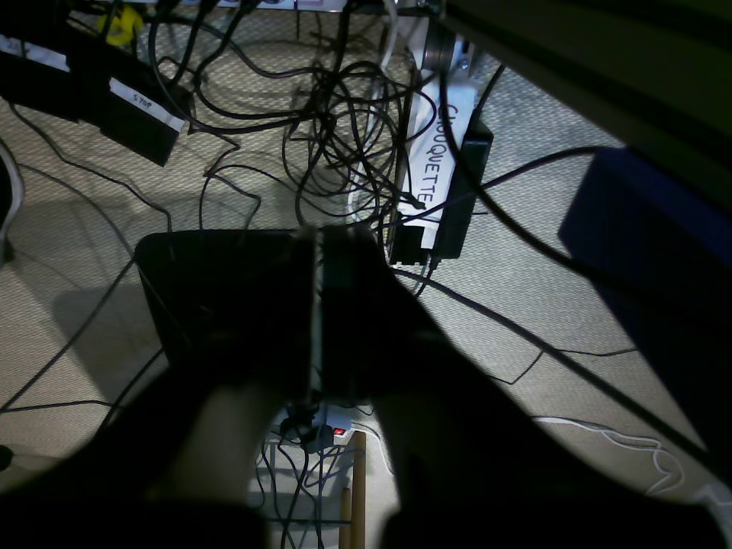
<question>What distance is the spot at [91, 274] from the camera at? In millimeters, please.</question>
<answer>752mm</answer>
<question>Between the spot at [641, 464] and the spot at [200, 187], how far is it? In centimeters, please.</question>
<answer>137.0cm</answer>
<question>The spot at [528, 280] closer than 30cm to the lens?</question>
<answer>No</answer>
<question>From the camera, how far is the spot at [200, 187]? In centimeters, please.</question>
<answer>66.9cm</answer>
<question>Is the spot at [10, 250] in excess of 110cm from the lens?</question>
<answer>No</answer>
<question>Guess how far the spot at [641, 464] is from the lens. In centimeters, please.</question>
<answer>122.2cm</answer>
